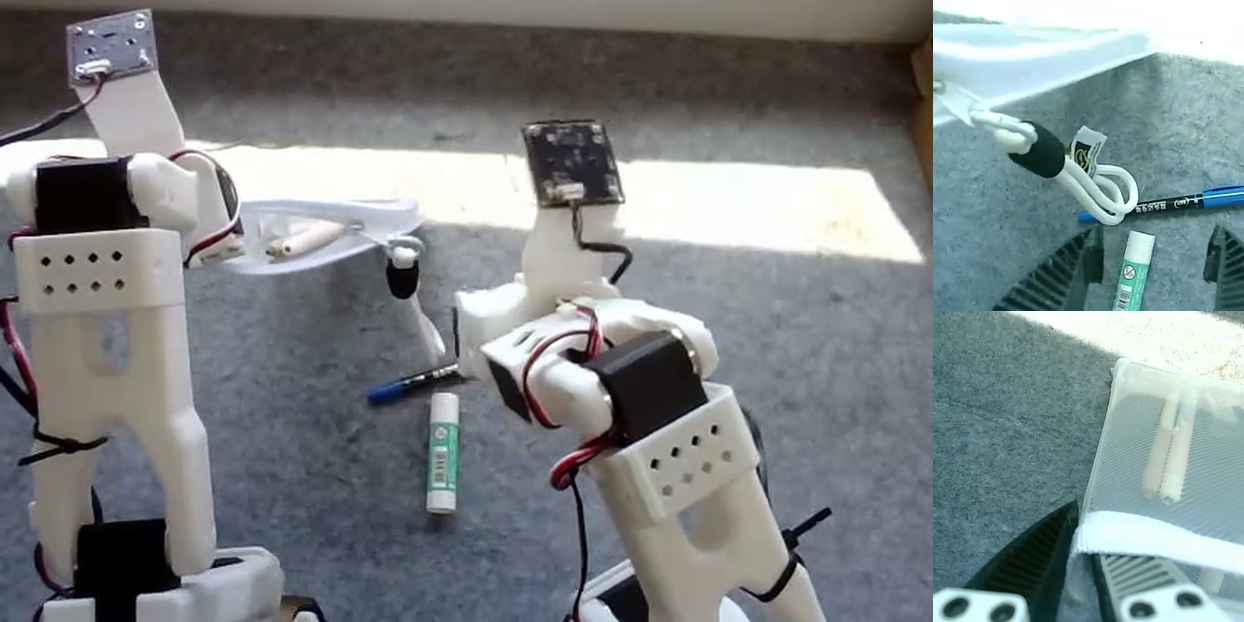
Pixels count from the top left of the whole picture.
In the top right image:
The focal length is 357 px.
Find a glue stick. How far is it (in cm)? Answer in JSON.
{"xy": [1129, 291], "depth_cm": 25.8}
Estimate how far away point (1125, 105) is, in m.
0.305
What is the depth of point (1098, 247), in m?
0.119
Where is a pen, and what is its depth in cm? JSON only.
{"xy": [1184, 201], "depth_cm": 26.8}
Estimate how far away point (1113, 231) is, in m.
0.287
